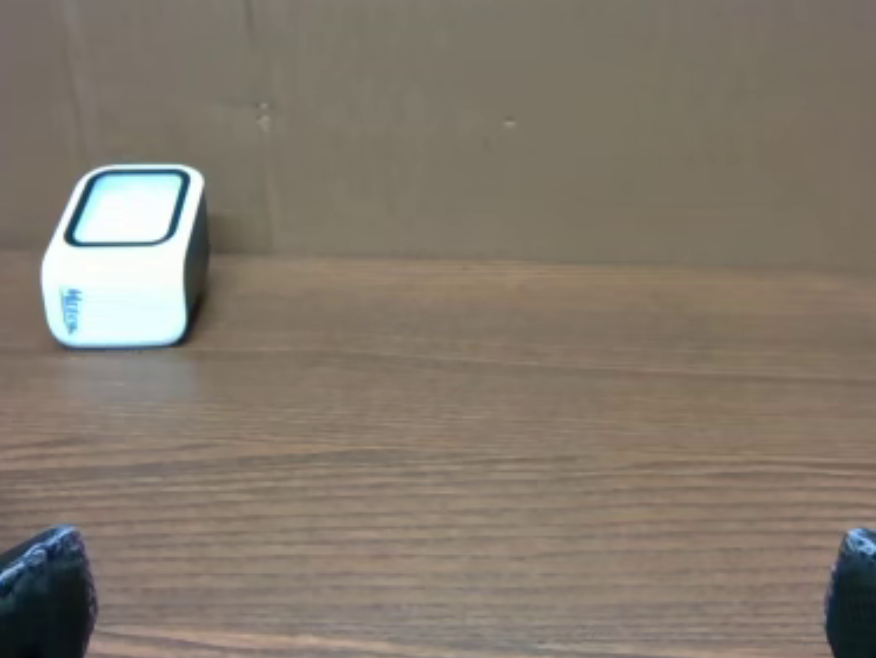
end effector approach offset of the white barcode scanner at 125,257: 0.377 metres
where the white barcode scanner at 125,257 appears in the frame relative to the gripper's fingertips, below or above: above
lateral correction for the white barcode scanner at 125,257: left
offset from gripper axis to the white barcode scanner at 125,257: left by 0.214 metres, then down by 0.111 metres
